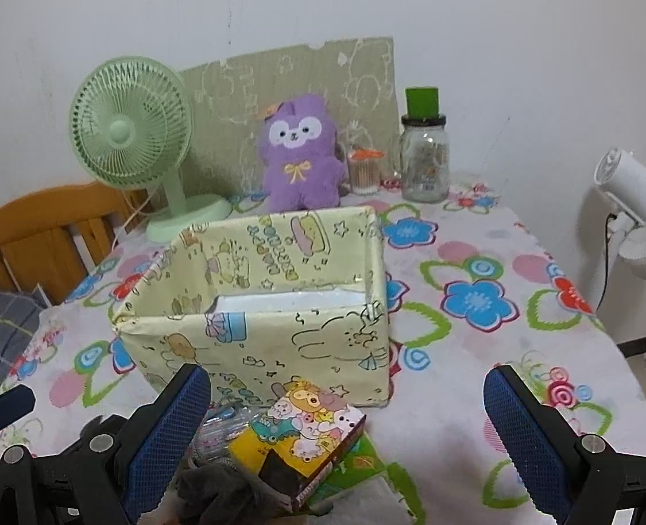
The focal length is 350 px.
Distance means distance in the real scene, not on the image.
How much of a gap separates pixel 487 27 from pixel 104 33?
2.576ft

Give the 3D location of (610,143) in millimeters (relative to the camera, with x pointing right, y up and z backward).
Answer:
(650, 280, -578)

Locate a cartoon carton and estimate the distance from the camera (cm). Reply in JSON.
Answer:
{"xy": [309, 434], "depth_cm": 18.7}

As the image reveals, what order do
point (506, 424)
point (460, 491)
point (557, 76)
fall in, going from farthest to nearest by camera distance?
point (557, 76)
point (460, 491)
point (506, 424)

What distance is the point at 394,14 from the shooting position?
0.52 m

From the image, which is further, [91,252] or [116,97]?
[91,252]

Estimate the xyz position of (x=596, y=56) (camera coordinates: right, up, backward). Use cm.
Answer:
(56.9, 44.9, -48.5)

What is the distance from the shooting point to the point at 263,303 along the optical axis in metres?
0.36

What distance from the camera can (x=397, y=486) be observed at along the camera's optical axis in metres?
0.19

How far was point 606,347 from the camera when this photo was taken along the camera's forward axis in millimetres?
242

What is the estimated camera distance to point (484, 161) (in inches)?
25.51

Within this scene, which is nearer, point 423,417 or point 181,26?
point 423,417

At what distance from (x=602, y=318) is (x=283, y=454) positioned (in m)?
1.13

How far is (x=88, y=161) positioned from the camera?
46.8 centimetres

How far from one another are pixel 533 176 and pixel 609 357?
0.54 metres

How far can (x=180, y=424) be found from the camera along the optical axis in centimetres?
8.9

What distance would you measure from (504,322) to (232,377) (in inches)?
9.68

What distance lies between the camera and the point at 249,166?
0.69 m
